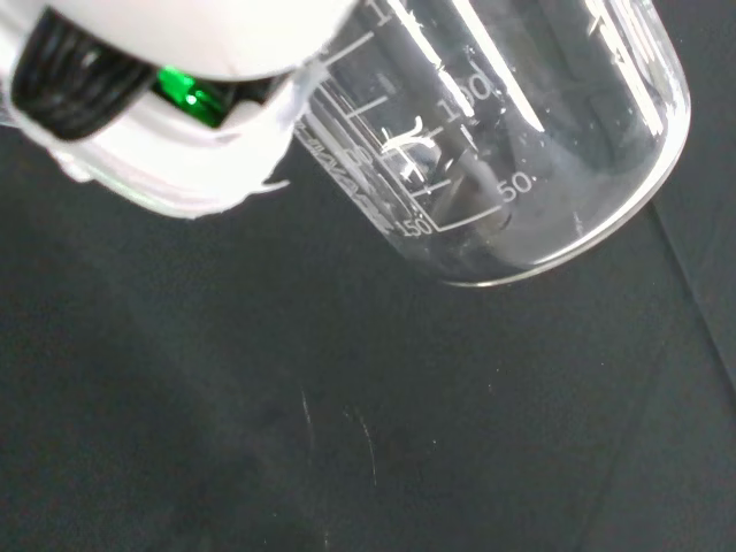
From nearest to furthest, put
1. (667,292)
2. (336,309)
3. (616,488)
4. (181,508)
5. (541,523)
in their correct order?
1. (181,508)
2. (336,309)
3. (541,523)
4. (616,488)
5. (667,292)

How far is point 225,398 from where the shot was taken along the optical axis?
0.874 ft

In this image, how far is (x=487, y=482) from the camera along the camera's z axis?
0.369m

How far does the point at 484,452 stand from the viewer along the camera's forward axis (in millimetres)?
370

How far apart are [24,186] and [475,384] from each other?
0.770 ft

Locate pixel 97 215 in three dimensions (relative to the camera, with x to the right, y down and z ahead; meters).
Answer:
(-0.092, -0.021, 0.238)

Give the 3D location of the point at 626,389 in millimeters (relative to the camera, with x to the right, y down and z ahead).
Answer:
(172, 76, 476)

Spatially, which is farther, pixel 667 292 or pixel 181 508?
pixel 667 292

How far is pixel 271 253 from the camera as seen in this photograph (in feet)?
0.936

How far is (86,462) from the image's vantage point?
230mm

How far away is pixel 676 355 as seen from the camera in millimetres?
531

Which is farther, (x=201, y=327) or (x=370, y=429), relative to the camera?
(x=370, y=429)

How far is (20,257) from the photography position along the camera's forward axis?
0.723ft

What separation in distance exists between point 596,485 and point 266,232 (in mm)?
284

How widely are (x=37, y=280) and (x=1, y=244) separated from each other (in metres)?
0.015

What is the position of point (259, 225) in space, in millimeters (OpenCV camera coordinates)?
(-45, -21, 282)

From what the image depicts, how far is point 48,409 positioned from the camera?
22.3cm

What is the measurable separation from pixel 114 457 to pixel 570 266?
30.0 centimetres

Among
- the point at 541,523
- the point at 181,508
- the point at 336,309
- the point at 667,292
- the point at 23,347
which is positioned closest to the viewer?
the point at 23,347

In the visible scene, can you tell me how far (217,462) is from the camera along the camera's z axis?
26.2 centimetres

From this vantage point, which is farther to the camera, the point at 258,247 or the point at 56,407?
the point at 258,247

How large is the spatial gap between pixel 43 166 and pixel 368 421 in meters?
0.169
